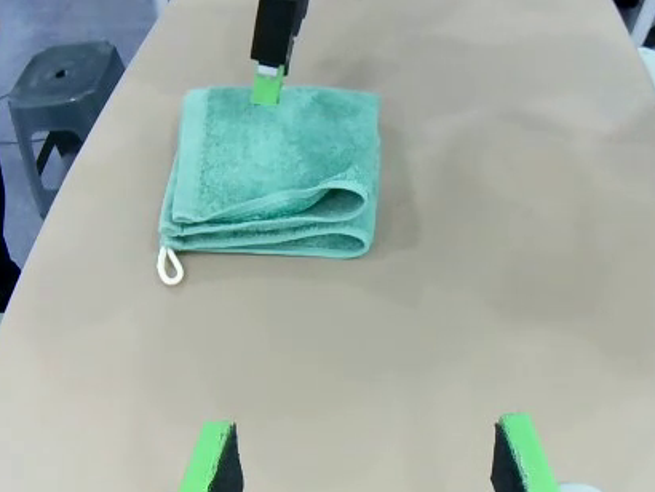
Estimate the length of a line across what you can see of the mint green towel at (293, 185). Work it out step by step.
Actual span ~ 17.2 cm
Edges: (168, 185), (377, 185)
Apparent span = 377 - 168 = 209 px
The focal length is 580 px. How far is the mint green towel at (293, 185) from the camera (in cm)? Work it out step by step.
Distance from the camera = focal length * actual span / apparent span = 580 * 17.2 / 209 = 47.7 cm
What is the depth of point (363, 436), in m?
0.37
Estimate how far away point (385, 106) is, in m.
0.54
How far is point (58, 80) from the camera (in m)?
1.26
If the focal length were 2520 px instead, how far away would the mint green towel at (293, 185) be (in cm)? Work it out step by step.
Distance from the camera = focal length * actual span / apparent span = 2520 * 17.2 / 209 = 207.4 cm
